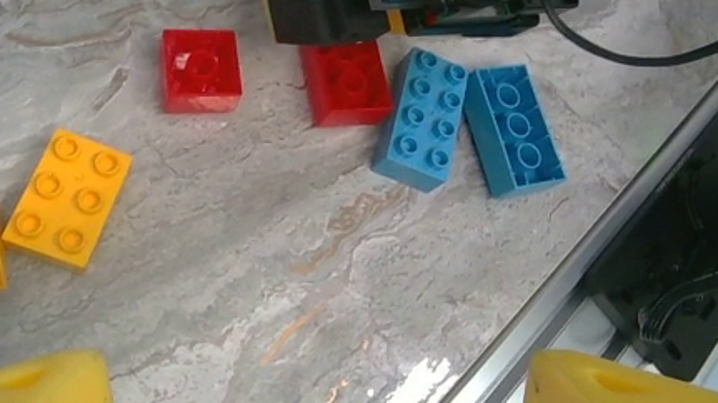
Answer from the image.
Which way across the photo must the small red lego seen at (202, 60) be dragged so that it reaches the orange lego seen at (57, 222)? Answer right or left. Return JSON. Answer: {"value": "left"}
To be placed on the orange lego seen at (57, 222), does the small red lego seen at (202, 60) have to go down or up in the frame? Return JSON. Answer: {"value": "down"}
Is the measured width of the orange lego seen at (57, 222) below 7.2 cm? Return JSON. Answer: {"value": true}
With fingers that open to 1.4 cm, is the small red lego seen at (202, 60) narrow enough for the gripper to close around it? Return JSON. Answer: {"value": false}
